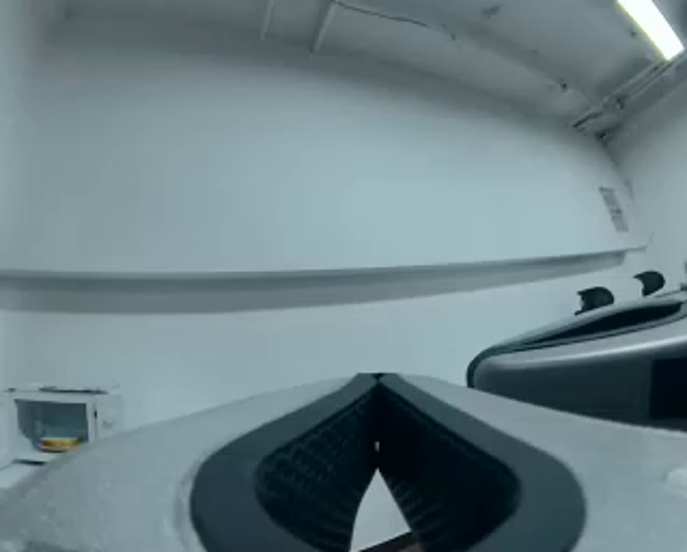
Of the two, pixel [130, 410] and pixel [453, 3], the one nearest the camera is pixel [130, 410].
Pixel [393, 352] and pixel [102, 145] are 1.80 meters apart.
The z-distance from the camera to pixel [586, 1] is 1.53 meters.
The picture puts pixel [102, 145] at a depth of 1.33 meters.
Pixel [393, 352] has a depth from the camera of 1.74 meters.
